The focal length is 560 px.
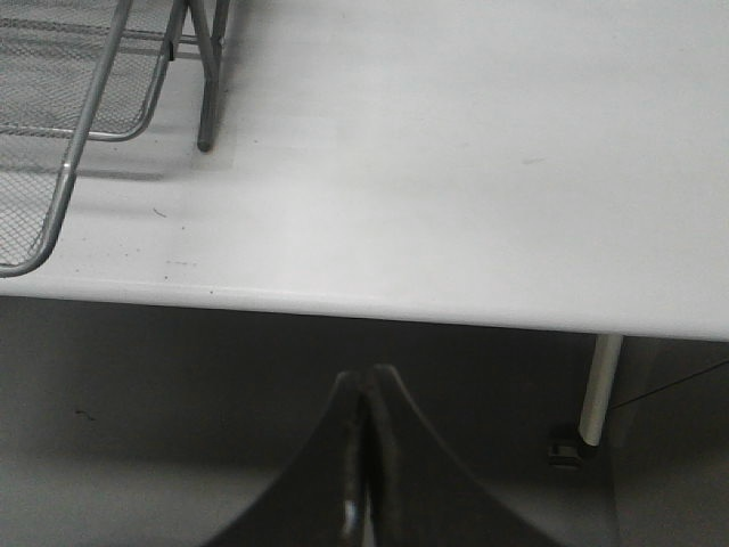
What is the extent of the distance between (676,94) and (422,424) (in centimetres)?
46.3

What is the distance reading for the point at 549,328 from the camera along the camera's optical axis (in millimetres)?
377

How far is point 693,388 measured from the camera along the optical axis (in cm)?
69.4

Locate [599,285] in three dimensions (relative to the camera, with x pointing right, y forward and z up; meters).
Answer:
(0.161, 0.380, -0.017)

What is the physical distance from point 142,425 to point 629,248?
0.92 m

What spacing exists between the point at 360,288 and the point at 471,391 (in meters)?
0.75

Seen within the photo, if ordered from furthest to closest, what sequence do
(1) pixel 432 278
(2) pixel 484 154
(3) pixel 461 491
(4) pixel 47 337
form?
1. (4) pixel 47 337
2. (2) pixel 484 154
3. (1) pixel 432 278
4. (3) pixel 461 491

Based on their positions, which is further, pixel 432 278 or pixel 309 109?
pixel 309 109

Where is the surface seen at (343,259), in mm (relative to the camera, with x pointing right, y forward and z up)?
(-12, 382, 1)

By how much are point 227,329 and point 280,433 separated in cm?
21.4

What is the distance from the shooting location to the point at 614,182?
413 millimetres

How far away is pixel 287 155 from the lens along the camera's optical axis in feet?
1.36

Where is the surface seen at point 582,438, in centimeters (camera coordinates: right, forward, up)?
(40.1, 102.2, -32.1)

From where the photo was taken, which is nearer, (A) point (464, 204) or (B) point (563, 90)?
(A) point (464, 204)

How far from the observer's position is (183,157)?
0.41 meters

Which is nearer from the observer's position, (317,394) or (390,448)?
(390,448)

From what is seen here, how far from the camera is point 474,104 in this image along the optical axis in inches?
17.29

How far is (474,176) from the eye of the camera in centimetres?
41.2

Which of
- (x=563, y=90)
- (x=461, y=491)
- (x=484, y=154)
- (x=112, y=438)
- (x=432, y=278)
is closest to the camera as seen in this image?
(x=461, y=491)

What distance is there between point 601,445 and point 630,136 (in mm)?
730

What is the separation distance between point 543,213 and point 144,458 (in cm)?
89.2

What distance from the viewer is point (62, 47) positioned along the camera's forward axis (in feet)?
1.44

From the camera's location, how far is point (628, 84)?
45.2 cm
